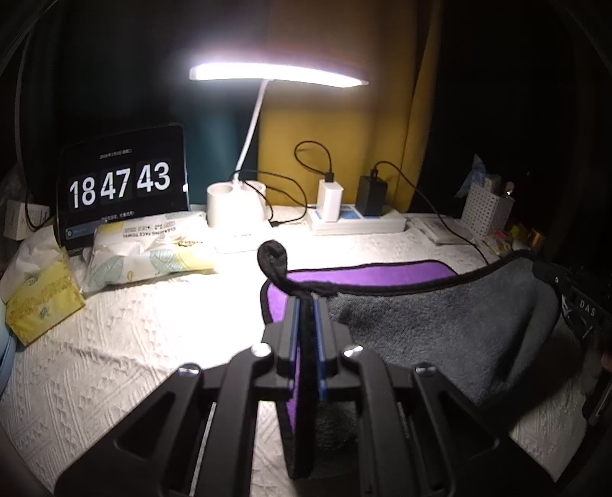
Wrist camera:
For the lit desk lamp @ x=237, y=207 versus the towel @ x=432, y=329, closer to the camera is the towel.
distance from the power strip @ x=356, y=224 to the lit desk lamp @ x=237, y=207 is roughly 8 inches
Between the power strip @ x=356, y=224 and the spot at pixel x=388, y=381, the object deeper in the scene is the power strip @ x=356, y=224.
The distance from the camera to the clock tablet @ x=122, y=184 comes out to 11 inches.
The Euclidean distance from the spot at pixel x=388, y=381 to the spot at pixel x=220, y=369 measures 2 inches.
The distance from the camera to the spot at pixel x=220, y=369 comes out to 3 inches.
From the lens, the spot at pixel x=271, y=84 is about 12 inches away.
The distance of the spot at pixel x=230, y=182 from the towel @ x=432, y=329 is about 13 inches.
